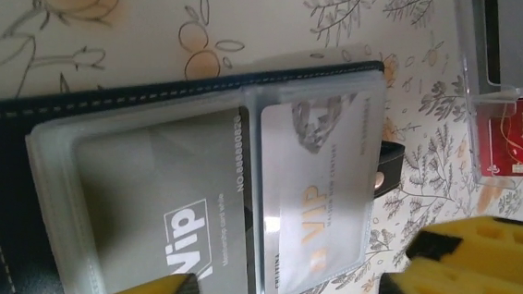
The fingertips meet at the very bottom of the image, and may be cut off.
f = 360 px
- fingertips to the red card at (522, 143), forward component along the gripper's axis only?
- 18.3 cm
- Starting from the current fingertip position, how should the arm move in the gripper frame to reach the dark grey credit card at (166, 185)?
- 3.6 cm to the left, 1.8 cm up, 2.3 cm forward
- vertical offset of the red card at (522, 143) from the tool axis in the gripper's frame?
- 3.8 cm down
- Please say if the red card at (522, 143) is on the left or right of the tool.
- right
